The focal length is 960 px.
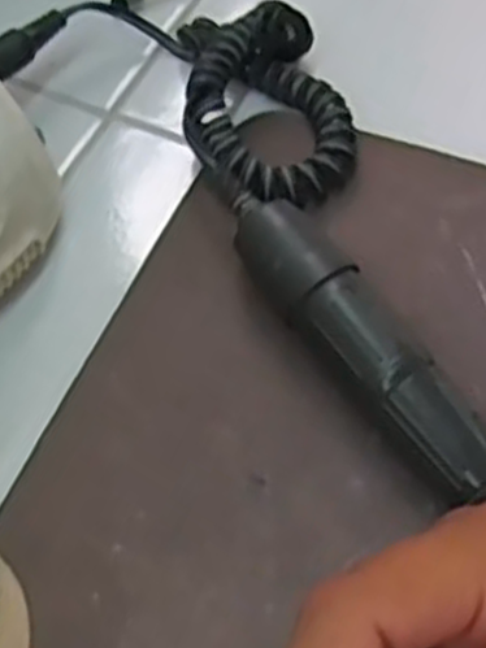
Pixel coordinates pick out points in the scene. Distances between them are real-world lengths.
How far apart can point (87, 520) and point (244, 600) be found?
5.3 centimetres

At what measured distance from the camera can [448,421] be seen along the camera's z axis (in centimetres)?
28.8

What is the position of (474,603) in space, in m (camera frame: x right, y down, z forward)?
(0.046, 0.055, 0.205)

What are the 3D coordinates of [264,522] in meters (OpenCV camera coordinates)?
(0.006, 0.059, 0.301)

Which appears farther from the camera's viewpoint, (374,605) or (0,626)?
(374,605)

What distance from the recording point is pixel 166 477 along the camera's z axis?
30.9 centimetres

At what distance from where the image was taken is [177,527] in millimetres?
300

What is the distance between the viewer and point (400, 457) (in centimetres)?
30.6

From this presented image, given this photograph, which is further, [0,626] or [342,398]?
[342,398]

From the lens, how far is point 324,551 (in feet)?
0.97

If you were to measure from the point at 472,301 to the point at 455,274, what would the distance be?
0.039 feet

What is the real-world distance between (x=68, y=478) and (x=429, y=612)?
14.0cm

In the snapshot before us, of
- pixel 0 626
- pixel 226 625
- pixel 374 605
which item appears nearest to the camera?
pixel 0 626

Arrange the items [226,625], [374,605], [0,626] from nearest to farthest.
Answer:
[0,626] < [374,605] < [226,625]

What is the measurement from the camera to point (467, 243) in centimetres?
35.1

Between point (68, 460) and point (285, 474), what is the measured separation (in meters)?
0.07

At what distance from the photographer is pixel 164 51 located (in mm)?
406

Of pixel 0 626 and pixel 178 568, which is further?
pixel 178 568

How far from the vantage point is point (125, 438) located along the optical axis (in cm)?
31.5

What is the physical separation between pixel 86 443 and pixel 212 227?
0.09 meters

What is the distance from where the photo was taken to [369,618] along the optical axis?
199mm

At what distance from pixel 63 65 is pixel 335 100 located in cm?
11.9

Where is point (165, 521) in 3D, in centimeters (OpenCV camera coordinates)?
(-2.4, 5.9, 30.1)
